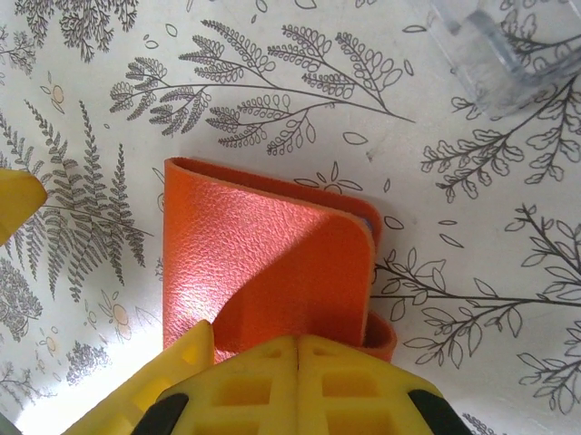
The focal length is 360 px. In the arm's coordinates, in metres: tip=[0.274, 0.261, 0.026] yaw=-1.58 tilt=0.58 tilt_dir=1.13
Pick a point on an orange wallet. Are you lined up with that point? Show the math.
Orange wallet: at (269, 257)
Where the gripper would land: (324, 325)
Offset right in the picture ~ -0.008 m
Offset up in the picture ~ 0.024 m
Picture right, in the arm's axes = (cos(yaw), sin(yaw)) = (cos(-1.58), sin(-1.58)) = (-0.009, -1.000)
Picture up, in the arm's axes = (-sin(yaw), cos(yaw)) = (1.000, -0.009)
Move = offset right * picture right + offset up * picture up = -0.008 * (-0.009, -1.000) + 0.024 * (1.000, -0.009) = (0.024, 0.008) m
New position = tip + move = (0.274, 0.261) + (0.024, 0.008) = (0.298, 0.269) m
Length of the move = sqrt(0.024**2 + 0.008**2) = 0.025 m
Lined up (within 0.02 m)? 0.025 >= 0.02, so no
